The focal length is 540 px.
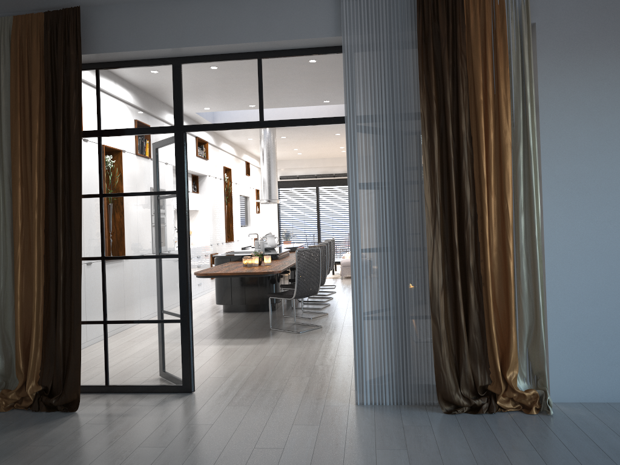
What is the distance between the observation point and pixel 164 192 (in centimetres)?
433

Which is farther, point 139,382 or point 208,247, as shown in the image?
point 208,247

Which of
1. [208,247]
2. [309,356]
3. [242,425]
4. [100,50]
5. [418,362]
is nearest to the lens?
[242,425]

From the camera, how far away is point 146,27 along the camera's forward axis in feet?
13.6

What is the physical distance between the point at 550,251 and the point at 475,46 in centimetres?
154

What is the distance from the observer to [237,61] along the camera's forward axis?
4.28 meters

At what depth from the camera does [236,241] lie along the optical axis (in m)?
13.3

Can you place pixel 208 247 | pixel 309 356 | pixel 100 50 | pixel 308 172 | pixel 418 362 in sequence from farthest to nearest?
pixel 308 172, pixel 208 247, pixel 309 356, pixel 100 50, pixel 418 362

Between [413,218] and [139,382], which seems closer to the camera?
[413,218]

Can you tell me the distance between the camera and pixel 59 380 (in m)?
4.01

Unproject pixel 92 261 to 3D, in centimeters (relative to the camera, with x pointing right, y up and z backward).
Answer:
(-178, -35, -440)

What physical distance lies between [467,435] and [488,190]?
5.32 ft

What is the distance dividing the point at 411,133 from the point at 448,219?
67 cm

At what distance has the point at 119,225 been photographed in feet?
14.4

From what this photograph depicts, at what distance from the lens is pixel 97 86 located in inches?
173

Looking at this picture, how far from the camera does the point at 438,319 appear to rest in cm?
366

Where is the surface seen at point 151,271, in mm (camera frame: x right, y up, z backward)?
(-1287, -430, -4348)

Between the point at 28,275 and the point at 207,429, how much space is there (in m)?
1.88

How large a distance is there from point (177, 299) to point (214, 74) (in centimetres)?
183

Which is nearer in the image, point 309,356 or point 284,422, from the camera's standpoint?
point 284,422

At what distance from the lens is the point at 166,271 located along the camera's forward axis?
4335mm

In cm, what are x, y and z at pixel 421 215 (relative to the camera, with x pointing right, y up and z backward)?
(80, 2, -385)

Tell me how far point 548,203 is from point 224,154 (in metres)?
9.48
